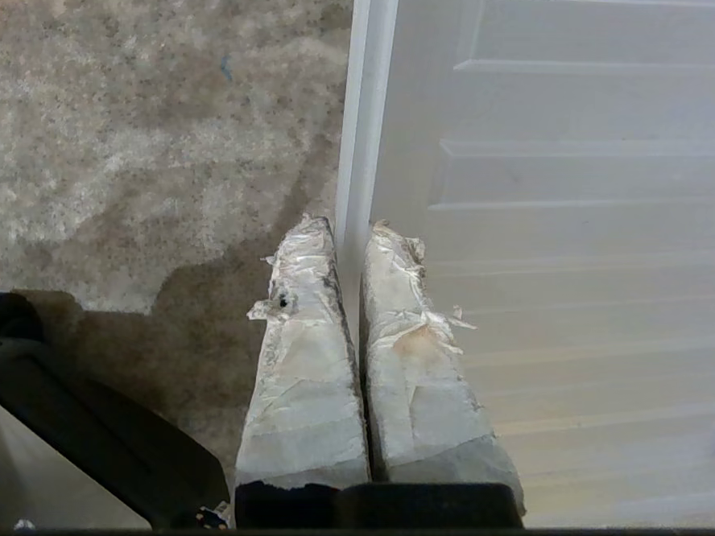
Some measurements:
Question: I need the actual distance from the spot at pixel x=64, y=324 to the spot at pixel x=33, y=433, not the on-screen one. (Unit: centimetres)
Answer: 27.2 cm.

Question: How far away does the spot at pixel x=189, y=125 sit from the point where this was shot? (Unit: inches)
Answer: 20.3 in.

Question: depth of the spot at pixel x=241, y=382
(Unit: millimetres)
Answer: 554 mm.

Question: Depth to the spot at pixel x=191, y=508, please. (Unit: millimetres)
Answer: 369 mm.

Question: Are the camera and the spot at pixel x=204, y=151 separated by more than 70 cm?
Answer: No.

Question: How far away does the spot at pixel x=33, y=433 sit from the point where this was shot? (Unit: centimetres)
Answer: 29.2 cm.

